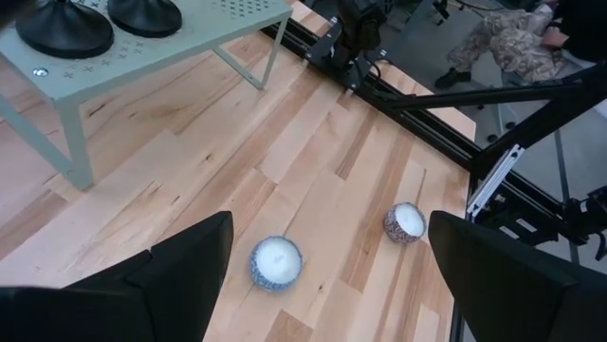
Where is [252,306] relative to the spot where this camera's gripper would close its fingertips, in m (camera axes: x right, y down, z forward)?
(-0.072, 0.135, 0.247)

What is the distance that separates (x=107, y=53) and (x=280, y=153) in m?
0.271

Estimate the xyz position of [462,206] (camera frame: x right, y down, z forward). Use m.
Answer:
(0.303, 0.063, 0.591)

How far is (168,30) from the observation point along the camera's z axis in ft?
1.060

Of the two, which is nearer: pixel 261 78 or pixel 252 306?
pixel 252 306

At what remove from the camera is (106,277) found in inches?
2.42

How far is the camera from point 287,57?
2.118 feet

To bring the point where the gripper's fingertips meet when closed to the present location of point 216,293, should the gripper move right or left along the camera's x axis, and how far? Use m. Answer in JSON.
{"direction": "left", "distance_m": 0.037}

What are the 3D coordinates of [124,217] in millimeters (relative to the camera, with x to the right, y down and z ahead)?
(-211, 50, 355)

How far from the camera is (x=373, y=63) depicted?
2.197 ft

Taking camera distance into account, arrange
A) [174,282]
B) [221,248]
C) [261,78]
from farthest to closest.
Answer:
1. [261,78]
2. [221,248]
3. [174,282]

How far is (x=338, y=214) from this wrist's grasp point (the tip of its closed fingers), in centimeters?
37.2

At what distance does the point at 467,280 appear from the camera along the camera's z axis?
0.284 ft

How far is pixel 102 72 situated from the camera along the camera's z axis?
271mm

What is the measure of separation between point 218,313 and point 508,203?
0.659m

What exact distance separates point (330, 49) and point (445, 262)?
0.608m

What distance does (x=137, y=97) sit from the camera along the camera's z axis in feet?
1.494

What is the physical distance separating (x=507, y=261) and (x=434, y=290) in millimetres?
449

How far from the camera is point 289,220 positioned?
0.440 meters

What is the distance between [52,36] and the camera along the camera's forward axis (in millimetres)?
254

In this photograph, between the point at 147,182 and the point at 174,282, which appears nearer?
the point at 174,282

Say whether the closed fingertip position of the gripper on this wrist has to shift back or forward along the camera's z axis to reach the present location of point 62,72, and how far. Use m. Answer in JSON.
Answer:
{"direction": "forward", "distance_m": 0.143}

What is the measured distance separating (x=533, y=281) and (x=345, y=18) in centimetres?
59.2

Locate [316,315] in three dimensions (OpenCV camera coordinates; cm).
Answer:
(1.3, 17.5, 37.9)

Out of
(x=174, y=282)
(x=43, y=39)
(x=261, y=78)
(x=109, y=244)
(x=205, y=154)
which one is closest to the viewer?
(x=174, y=282)

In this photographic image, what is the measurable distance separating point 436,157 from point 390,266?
30.0cm

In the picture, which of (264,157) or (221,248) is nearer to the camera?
(221,248)
